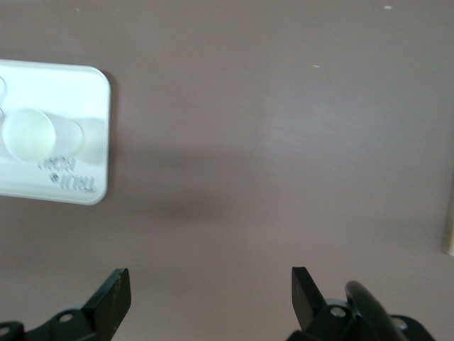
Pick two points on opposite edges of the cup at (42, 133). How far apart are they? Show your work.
Physical span ≈ 6.5 cm
Opposite edges: (42, 112), (42, 158)
Span in the image = 158 − 112 = 46 px
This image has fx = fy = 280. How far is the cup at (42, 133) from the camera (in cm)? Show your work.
Depth = focal length × physical span ÷ span in the image = 280 × 6.5 ÷ 46 = 39.6 cm
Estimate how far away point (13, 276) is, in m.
0.495
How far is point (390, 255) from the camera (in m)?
0.433
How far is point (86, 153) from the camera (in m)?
0.453
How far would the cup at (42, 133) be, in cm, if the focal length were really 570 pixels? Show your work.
Depth = focal length × physical span ÷ span in the image = 570 × 6.5 ÷ 46 = 80.5 cm
